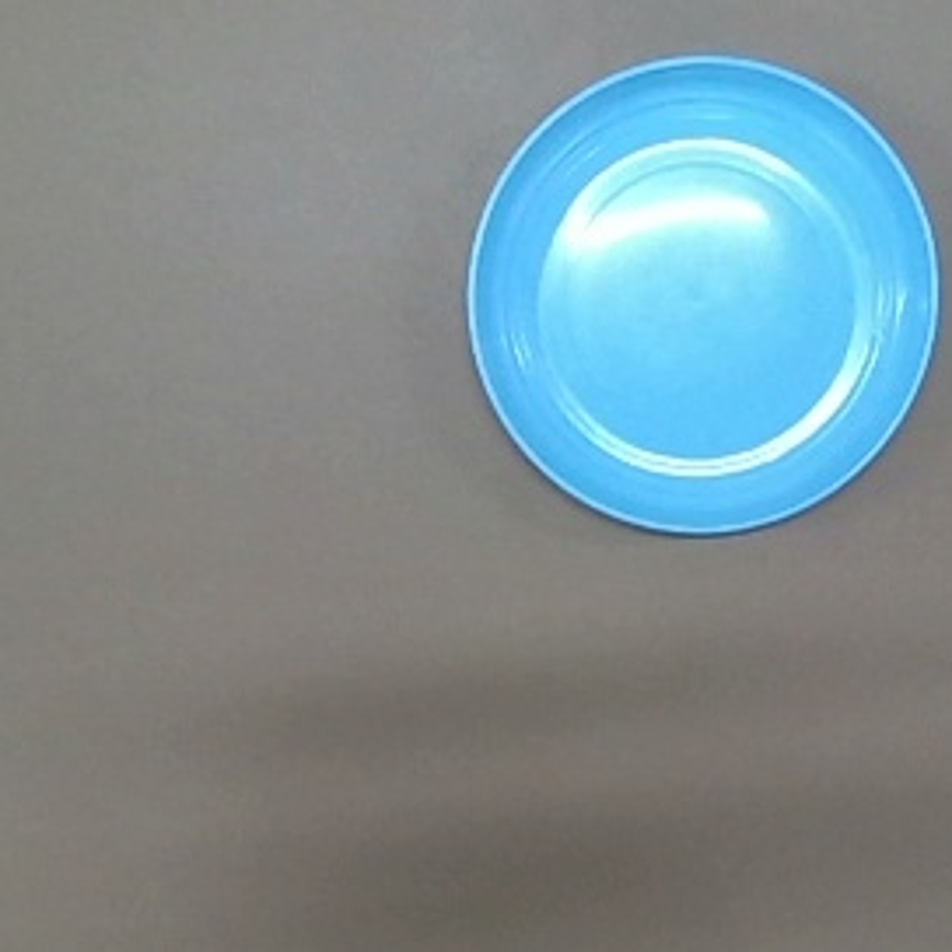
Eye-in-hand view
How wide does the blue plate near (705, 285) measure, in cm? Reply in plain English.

Width-wise, the blue plate near (705, 285) comes in at 19.6 centimetres.

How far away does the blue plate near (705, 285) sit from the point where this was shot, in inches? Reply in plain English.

The blue plate near (705, 285) sits 23.0 inches from the camera.

